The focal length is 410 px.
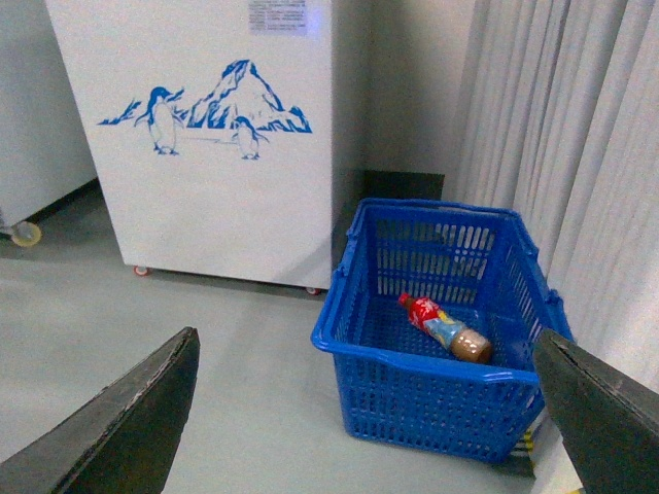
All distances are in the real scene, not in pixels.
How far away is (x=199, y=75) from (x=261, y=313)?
482mm

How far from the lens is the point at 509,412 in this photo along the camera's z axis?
0.53m

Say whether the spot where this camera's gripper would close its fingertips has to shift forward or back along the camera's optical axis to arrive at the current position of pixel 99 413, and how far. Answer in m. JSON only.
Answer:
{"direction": "back", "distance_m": 0.030}

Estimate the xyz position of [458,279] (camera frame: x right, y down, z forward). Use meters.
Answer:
(0.272, 0.058, 0.866)

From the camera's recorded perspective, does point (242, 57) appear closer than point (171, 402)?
No

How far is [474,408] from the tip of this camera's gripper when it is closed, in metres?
0.52

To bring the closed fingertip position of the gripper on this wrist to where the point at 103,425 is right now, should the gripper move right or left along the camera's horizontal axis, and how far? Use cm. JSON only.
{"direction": "left", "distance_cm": 4.6}

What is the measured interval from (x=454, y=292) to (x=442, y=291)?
0.03 metres

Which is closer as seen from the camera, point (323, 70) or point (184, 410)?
point (184, 410)

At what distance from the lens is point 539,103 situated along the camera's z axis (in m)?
0.66

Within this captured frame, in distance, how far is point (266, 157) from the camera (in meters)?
0.78

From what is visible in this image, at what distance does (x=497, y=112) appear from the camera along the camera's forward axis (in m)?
0.95

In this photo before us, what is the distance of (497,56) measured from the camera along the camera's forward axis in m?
0.90

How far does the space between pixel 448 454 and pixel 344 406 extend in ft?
0.60

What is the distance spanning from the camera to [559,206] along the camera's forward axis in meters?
0.60

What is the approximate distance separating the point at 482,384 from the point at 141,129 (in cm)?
75.1

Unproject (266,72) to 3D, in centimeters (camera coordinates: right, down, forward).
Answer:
(-10.9, -30.6, 69.6)

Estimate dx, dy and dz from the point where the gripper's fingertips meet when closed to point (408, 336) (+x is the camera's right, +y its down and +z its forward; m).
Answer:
(0.154, 0.151, 0.745)

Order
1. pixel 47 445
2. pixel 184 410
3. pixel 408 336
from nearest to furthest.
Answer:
pixel 47 445 < pixel 184 410 < pixel 408 336

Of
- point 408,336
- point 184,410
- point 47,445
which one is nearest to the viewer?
point 47,445

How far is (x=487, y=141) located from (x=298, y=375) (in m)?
0.70

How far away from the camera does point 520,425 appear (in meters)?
0.54

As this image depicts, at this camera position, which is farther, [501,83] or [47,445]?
[501,83]

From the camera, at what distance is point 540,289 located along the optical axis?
1.802 feet

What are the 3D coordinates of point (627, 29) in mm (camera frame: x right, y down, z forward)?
(330, -247, 451)

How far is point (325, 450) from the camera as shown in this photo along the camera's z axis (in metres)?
0.67

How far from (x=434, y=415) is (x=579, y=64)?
522 millimetres
